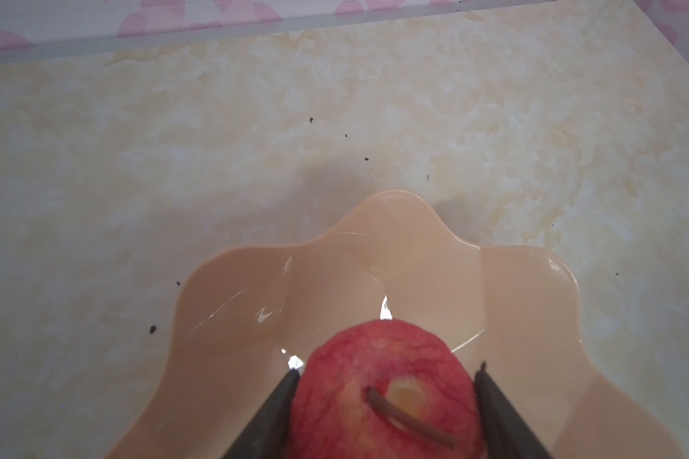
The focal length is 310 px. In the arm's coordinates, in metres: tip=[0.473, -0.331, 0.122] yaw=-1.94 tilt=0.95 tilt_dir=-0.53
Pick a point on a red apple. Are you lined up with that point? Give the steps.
Red apple: at (351, 448)
Spot straight below the gripper: (382, 391)
Offset right in the picture ≈ -0.013 m
Offset up in the picture ≈ -0.009 m
Picture right, in the arm's axes = (cos(yaw), sin(yaw)) = (cos(-1.94), sin(-1.94)) = (-0.361, -0.933)
Picture up, in the arm's axes = (-sin(yaw), cos(yaw)) = (0.933, -0.361)
Move = offset right × picture right + offset up × picture up = -0.013 × (-0.361, -0.933) + (-0.009) × (0.933, -0.361) = (-0.004, 0.015) m
New position = tip + move = (0.473, -0.331) + (-0.004, 0.015) = (0.469, -0.316) m
Length of the move = √((-0.004)² + 0.015²) = 0.016 m
Lined up (within 0.02 m)? 0.016 < 0.02, so yes
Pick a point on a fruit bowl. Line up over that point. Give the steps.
Fruit bowl: at (267, 302)
Spot straight below the gripper: (382, 391)
Offset right in the picture ≈ -0.045 m
Offset up in the picture ≈ 0.036 m
Picture right, in the arm's axes = (cos(yaw), sin(yaw)) = (cos(-1.94), sin(-1.94)) = (-0.361, -0.933)
Picture up, in the arm's axes = (-sin(yaw), cos(yaw)) = (0.933, -0.361)
Move = offset right × picture right + offset up × picture up = -0.045 × (-0.361, -0.933) + 0.036 × (0.933, -0.361) = (0.050, 0.029) m
New position = tip + move = (0.473, -0.331) + (0.050, 0.029) = (0.523, -0.302) m
Length of the move = √(0.050² + 0.029²) = 0.058 m
Already lined up (within 0.02 m)? 0.058 ≥ 0.02, so no
